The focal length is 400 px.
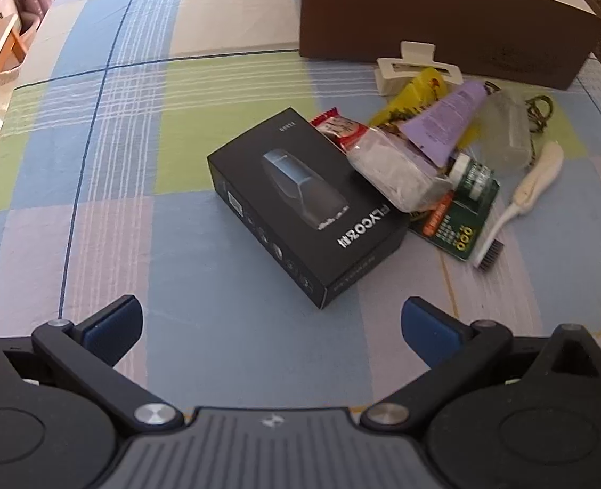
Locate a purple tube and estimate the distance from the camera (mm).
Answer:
[446, 117], 307 mm

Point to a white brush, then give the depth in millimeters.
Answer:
(531, 189), 313 millimeters

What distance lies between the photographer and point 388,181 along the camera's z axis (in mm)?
245

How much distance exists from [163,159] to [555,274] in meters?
0.358

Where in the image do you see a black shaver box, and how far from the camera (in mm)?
[307,205], 259 mm

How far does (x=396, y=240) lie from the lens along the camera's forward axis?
0.892 feet

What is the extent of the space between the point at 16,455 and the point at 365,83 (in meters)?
0.403

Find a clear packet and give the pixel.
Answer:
[392, 170]

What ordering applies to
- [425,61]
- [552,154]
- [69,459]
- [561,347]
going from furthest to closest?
[425,61]
[552,154]
[561,347]
[69,459]

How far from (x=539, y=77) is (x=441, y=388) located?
46.0 centimetres

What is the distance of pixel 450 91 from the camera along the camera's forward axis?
13.95 inches

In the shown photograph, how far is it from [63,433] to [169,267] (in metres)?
0.242

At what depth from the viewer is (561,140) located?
1.177 ft

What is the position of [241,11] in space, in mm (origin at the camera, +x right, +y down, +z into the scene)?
(-69, -282, 420)

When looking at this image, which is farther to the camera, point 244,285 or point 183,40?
point 183,40

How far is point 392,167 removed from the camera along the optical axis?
24.3 centimetres

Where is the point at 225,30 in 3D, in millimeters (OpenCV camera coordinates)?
(-84, -244, 404)

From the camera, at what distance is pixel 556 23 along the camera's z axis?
0.305 metres

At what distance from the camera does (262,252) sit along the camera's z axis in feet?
0.962

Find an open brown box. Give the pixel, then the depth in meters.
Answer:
(440, 18), 0.324 meters

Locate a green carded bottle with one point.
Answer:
[466, 205]

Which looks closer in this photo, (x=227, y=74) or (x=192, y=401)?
(x=192, y=401)

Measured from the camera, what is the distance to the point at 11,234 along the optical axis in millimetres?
286
